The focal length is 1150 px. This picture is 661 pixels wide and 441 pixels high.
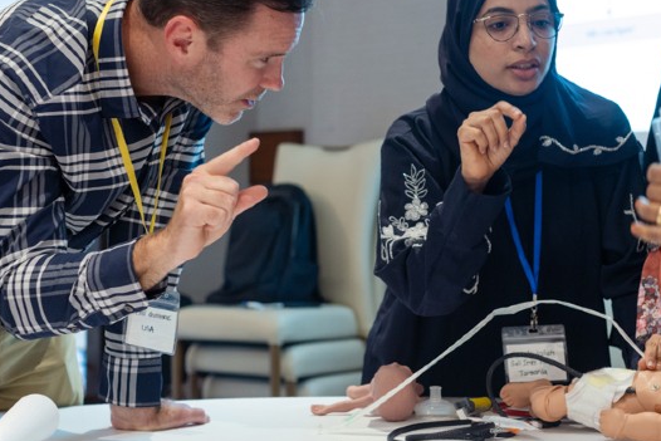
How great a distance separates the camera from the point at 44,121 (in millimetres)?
1715

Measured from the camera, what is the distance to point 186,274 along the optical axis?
5.61 metres

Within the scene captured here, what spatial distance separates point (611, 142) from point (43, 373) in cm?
115

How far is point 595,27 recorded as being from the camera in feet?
12.8

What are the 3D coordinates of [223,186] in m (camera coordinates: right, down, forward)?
(-0.14, -0.04, 1.48)

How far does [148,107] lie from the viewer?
184cm

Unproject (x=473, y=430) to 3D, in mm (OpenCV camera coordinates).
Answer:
(205, 301, 1651)

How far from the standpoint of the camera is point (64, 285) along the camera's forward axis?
1614 mm

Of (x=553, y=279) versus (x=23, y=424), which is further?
(x=553, y=279)

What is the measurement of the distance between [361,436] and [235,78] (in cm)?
61

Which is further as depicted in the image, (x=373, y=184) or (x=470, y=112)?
(x=373, y=184)

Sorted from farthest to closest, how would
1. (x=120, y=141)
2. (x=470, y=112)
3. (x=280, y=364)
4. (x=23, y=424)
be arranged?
(x=280, y=364)
(x=470, y=112)
(x=120, y=141)
(x=23, y=424)

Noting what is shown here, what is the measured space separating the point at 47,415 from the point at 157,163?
516 mm

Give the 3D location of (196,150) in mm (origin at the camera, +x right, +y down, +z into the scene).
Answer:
(-233, -123, 2019)

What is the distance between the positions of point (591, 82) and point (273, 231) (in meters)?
1.42

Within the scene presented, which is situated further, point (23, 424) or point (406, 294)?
point (406, 294)

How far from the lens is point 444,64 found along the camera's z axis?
2208 mm

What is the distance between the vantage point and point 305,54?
5.48 m

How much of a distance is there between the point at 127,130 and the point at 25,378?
586 millimetres

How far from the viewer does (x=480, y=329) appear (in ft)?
6.70

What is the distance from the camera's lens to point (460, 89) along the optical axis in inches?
84.4

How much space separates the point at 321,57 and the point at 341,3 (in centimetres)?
27

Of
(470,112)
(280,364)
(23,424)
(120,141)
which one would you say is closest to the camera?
(23,424)
